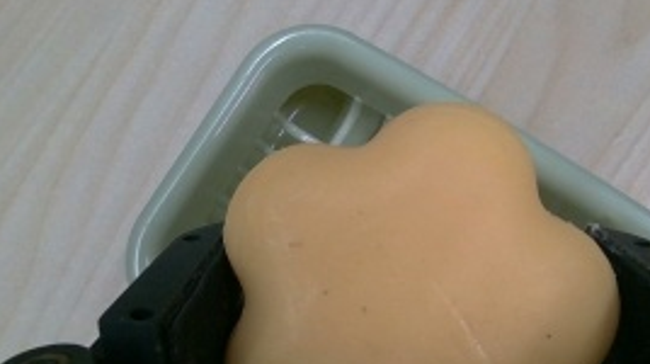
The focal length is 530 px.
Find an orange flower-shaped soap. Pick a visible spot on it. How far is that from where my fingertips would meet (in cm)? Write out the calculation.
Where the fingertips would meet: at (423, 271), depth ~ 11.2 cm
Orange flower-shaped soap: at (430, 316), depth ~ 7.6 cm
Ahead = object depth - fingertip depth = 7.6 - 11.2 = -3.6 cm
Right of the fingertips ~ -0.2 cm
Down from the fingertips ~ 0.6 cm
Distance = sqrt(ahead**2 + right**2 + down**2) = sqrt((-3.6)**2 + (-0.2)**2 + 0.6**2) = 3.7 cm
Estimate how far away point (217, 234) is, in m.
0.09
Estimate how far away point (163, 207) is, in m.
0.13
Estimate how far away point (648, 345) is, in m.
0.08
